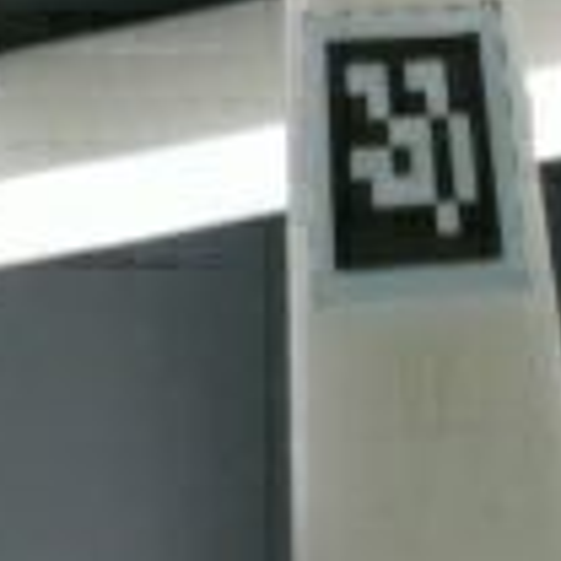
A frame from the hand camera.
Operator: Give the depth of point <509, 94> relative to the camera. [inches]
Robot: The depth is 3 inches.
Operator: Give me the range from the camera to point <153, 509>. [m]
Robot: I'd estimate 0.40 meters.
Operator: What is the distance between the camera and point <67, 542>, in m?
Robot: I'd estimate 0.42 meters.
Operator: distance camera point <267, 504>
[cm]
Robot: Depth: 39 centimeters.
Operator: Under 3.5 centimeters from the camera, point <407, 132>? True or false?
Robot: false
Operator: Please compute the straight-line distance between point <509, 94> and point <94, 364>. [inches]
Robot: 11 inches or so.
